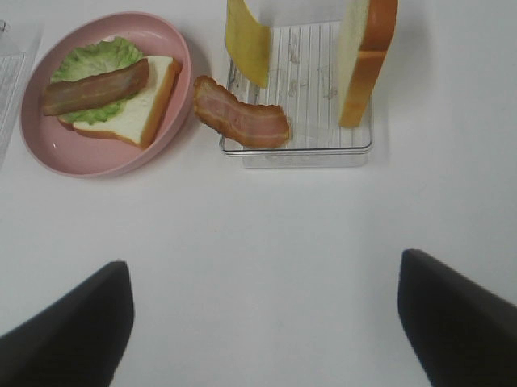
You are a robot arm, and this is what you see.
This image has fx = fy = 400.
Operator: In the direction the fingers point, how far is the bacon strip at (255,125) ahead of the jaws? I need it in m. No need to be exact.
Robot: 0.29 m.
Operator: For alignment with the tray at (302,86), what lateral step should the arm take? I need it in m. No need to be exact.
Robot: 0.05 m to the right.
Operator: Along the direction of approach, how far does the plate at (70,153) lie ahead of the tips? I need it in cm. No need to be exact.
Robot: 34 cm.
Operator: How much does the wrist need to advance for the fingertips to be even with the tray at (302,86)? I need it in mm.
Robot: 327 mm.
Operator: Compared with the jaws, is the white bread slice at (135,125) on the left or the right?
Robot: Left.
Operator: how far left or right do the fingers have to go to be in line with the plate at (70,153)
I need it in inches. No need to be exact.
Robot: 8 in to the left.
